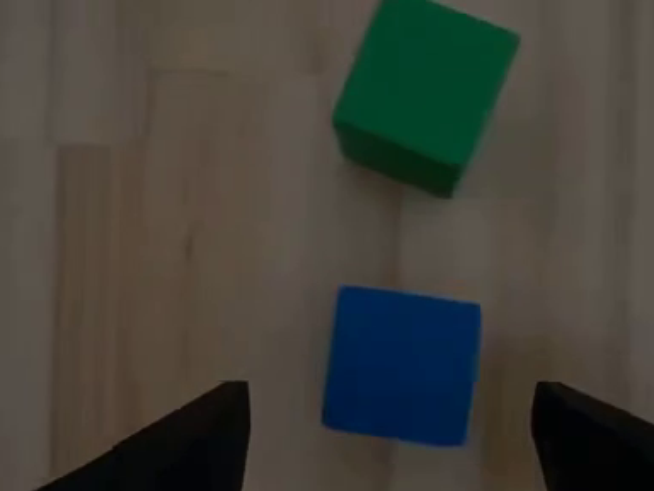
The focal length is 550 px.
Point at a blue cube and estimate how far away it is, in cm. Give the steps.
Pixel: (402, 363)
Endpoints: (328, 356), (475, 376)
Size in pixels = sqrt((475 - 328)^2 + (376 - 356)^2) = 148 px
True size ≈ 2.9 cm
Depth = focal length * true size / size in pixels = 550 * 2.9 / 148 = 10.8 cm
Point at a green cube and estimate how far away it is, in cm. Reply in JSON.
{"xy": [424, 91], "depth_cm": 11.0}
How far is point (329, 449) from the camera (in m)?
0.140
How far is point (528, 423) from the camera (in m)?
0.136
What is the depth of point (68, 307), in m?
0.146
